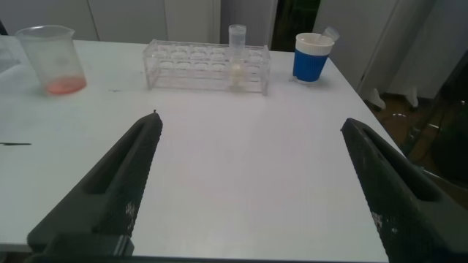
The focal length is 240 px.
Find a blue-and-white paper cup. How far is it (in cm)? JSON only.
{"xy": [314, 44], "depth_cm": 49.9}
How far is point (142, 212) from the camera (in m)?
0.27
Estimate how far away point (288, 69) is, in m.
0.58
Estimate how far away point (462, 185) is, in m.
1.23
